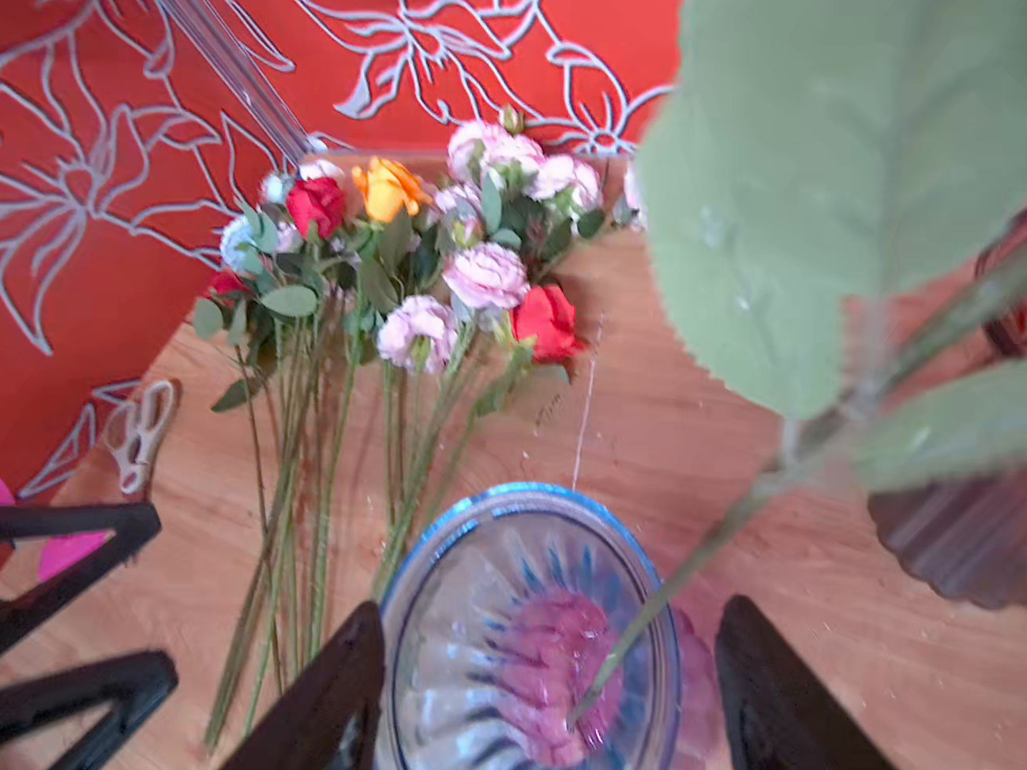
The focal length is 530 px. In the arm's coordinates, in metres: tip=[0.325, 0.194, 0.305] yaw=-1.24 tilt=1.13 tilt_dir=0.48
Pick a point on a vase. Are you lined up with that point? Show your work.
Vase: pixel (995, 536)
Spot straight below the gripper: (639, 678)
Offset right in the picture ≈ 0.151 m
Offset up in the picture ≈ 0.061 m
Picture right, in the arm's axes = (cos(yaw), sin(yaw)) = (cos(-1.24), sin(-1.24)) = (0.325, -0.946)
Picture up, in the arm's axes = (-sin(yaw), cos(yaw)) = (0.946, 0.325)
Move = offset right × picture right + offset up × picture up = 0.151 × (0.325, -0.946) + 0.061 × (0.946, 0.325) = (0.107, -0.123) m
Goal = tip + move = (0.325, 0.194) + (0.107, -0.123) = (0.432, 0.071) m
Length of the move = √(0.107² + (-0.123)²) = 0.163 m
Lined up (within 0.02 m)? 0.163 ≥ 0.02, so no
